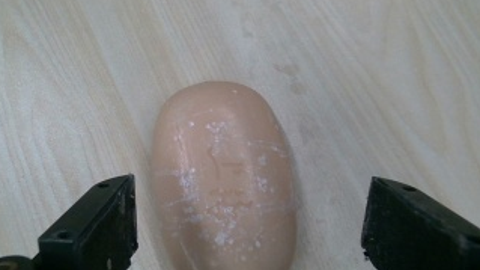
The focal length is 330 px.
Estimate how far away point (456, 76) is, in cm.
16.9
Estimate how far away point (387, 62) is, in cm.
16.8
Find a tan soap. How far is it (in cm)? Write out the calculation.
Pixel: (221, 159)
Edge pixels: (155, 198), (293, 184)
Span in the image = sqrt((293 - 155)^2 + (198 - 184)^2) = 139 px
Physical span: about 5.7 cm
Depth = focal length * physical span / span in the image = 330 * 5.7 / 139 = 13.5 cm
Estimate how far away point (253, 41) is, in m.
0.166
